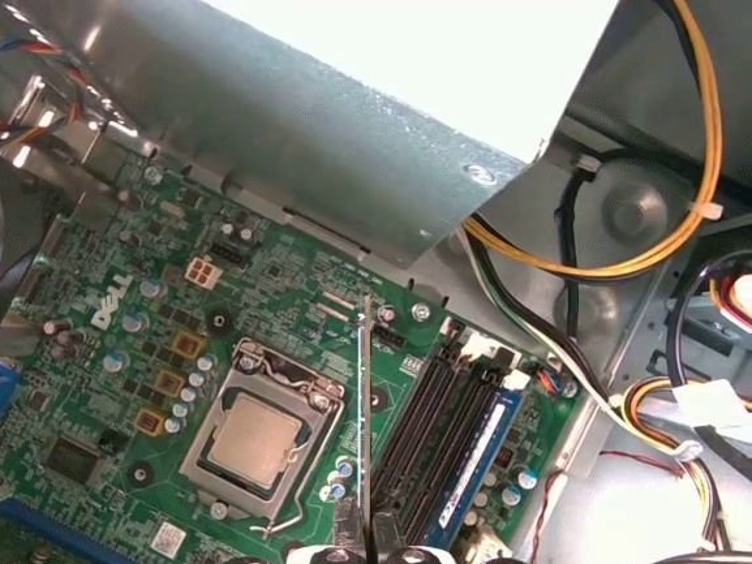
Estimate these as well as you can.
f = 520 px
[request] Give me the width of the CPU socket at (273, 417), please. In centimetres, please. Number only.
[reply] 5.1
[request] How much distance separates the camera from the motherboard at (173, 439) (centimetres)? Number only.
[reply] 22.5
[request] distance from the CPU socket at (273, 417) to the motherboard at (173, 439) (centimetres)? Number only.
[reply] 4.5
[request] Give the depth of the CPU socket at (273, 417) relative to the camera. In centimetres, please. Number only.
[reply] 21.9
